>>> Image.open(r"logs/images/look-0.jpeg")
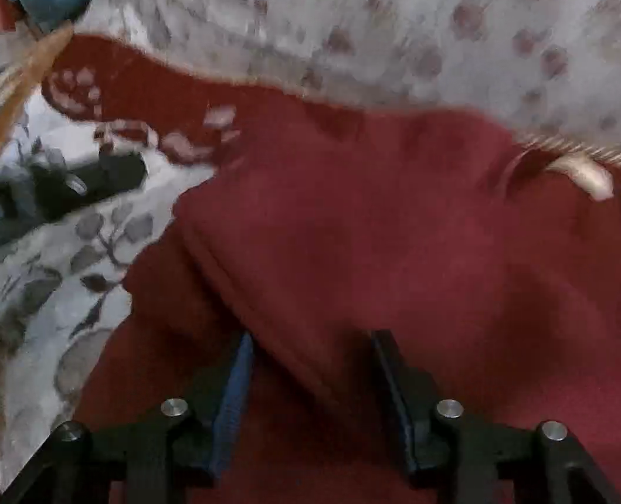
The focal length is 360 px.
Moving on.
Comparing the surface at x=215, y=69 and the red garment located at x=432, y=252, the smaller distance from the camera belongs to the red garment located at x=432, y=252.
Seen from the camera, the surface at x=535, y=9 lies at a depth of 16.2 centimeters.
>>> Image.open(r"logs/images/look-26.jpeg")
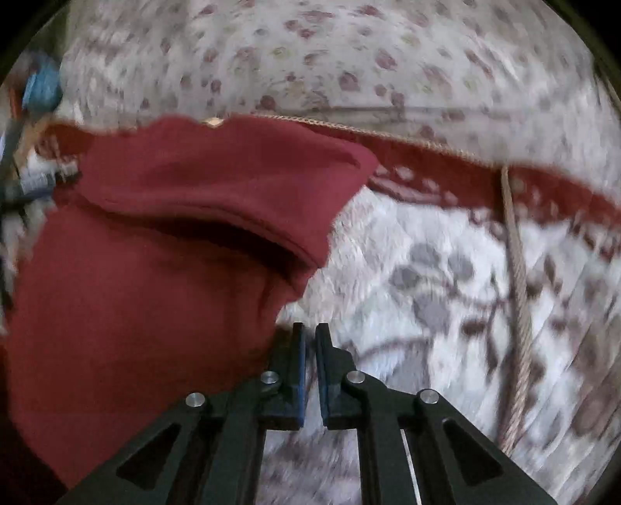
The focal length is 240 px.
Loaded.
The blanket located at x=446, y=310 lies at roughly 13.5 centimeters from the camera.
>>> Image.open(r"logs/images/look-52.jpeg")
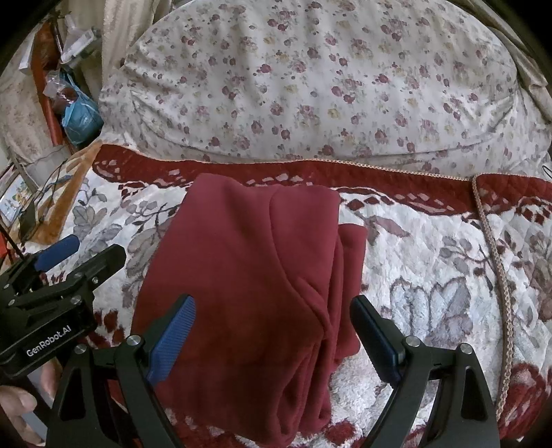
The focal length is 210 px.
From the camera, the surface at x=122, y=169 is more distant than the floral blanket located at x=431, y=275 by 28.1 centimeters.
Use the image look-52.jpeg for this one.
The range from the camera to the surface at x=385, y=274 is 20.4 centimeters.
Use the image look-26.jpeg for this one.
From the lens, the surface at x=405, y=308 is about 13.7 centimeters away.
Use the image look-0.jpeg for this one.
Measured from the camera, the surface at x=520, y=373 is 11.0 centimeters away.
